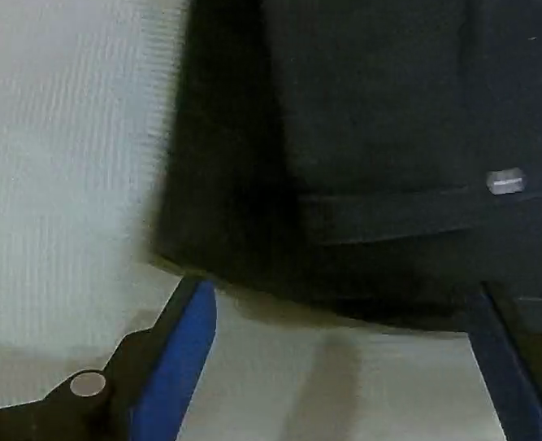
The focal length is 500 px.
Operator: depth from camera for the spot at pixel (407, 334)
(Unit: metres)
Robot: 0.182
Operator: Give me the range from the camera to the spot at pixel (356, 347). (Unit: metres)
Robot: 0.176
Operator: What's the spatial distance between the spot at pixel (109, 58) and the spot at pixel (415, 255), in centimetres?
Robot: 13.6
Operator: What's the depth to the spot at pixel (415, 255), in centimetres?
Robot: 17.5
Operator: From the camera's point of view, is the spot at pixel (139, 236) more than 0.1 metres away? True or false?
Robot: True
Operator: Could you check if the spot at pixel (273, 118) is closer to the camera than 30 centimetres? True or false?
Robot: True
